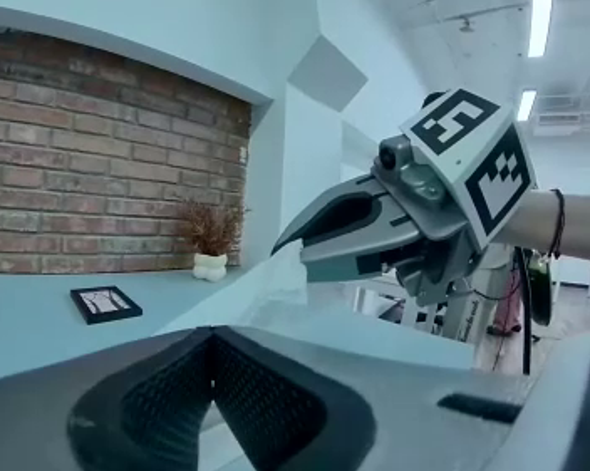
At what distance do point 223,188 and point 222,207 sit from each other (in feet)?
0.236

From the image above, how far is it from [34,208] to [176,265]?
19.33 inches

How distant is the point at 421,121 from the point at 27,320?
23.47 inches

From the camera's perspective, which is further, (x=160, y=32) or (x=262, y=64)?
(x=262, y=64)

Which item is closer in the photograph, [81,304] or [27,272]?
[81,304]

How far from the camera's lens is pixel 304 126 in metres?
0.968

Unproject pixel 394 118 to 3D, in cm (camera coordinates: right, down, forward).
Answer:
(85.0, -91.1, 198.9)

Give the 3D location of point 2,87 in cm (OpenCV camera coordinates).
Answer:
(-70.2, -37.0, 28.4)

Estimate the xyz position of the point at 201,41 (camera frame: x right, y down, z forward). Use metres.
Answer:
(-0.250, -0.611, 0.617)

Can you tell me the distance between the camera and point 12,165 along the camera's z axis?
0.353 meters

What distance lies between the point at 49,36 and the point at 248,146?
2.687 ft

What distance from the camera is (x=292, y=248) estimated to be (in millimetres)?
197

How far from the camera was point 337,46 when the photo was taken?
33.10 inches

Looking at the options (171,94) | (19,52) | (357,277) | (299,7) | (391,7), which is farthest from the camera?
(391,7)

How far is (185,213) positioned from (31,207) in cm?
48.8

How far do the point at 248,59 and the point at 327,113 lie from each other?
439 mm

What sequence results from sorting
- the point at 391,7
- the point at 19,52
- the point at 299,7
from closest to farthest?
the point at 19,52 → the point at 299,7 → the point at 391,7

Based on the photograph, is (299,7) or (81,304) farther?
(299,7)

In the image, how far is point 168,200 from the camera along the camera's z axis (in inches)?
29.32

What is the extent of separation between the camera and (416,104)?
2580 millimetres

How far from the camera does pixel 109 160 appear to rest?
0.569m

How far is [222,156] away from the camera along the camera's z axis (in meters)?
0.901

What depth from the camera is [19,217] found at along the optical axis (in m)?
0.388
